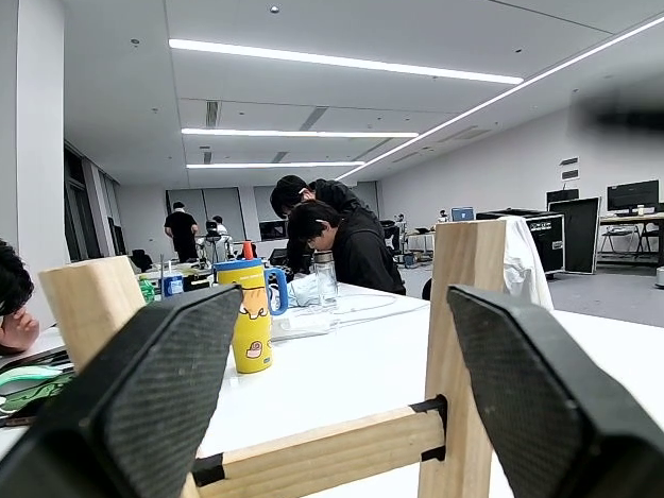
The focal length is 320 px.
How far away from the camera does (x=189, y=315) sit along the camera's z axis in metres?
0.070

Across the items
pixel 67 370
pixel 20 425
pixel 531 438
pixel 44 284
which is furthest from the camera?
pixel 67 370

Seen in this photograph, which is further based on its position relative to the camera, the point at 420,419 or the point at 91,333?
the point at 420,419

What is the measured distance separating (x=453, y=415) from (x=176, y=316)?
0.454 feet

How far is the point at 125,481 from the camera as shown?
0.162 ft

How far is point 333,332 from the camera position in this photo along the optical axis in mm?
748

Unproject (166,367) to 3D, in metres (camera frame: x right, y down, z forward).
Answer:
(-0.032, 0.023, 0.062)

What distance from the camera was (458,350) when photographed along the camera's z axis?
0.149m

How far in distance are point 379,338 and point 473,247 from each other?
1.833ft

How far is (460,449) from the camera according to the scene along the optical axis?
142 millimetres

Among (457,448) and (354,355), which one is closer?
(457,448)

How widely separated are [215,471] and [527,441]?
12.6 centimetres

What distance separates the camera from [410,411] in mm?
151

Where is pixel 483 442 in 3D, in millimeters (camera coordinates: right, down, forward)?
(71, 90, 142)

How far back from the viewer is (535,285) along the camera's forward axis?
1.251 m

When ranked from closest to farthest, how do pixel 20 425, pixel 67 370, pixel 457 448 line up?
pixel 457 448
pixel 20 425
pixel 67 370

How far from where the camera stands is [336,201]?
1705 millimetres

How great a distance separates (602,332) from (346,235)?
1056mm

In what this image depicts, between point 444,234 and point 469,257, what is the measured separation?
2.2 centimetres

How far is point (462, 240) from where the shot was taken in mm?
156

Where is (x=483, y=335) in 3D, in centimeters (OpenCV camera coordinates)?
(3.6, 2.1, 7.5)

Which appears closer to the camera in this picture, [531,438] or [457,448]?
[531,438]

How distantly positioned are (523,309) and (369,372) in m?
0.490
